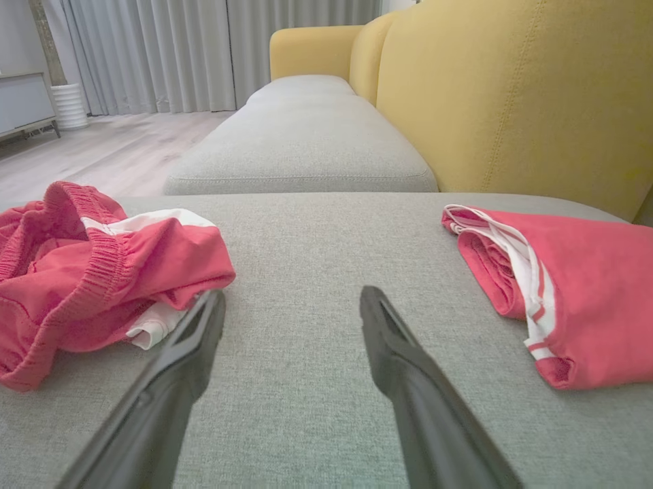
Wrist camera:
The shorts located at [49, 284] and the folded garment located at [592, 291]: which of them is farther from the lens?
The folded garment

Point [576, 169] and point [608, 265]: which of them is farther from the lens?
Point [576, 169]

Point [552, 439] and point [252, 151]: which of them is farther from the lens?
Point [252, 151]

